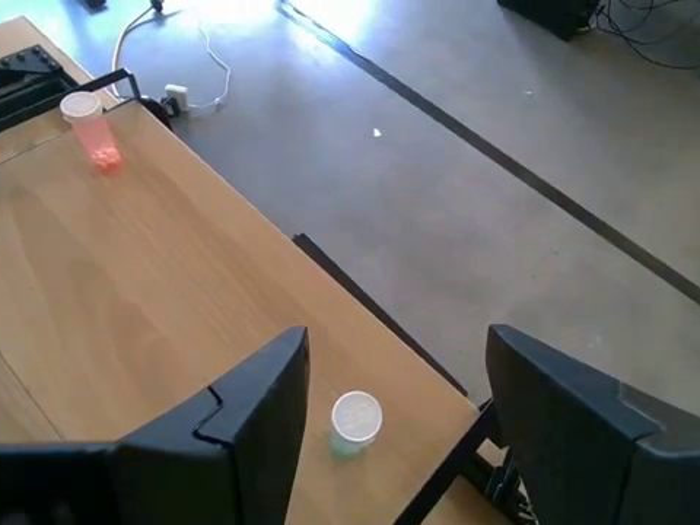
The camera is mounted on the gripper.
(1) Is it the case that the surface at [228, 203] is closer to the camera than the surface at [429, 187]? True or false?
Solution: true
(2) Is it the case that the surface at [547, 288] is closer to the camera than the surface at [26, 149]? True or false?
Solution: false
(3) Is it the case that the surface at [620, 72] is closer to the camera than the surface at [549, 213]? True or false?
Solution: false
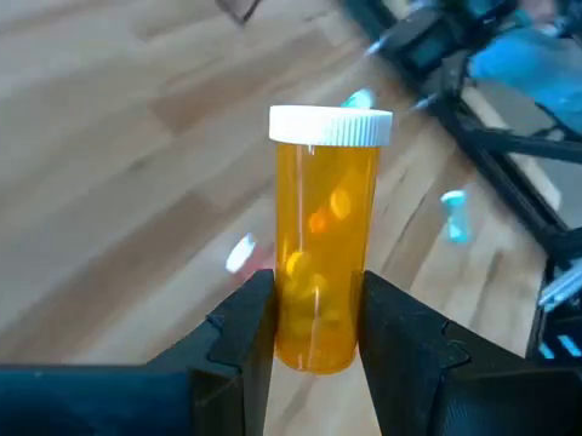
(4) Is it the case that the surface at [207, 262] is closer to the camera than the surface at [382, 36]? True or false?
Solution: true
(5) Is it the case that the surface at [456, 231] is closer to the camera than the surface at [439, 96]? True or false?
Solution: true
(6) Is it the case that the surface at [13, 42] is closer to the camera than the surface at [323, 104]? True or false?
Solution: true
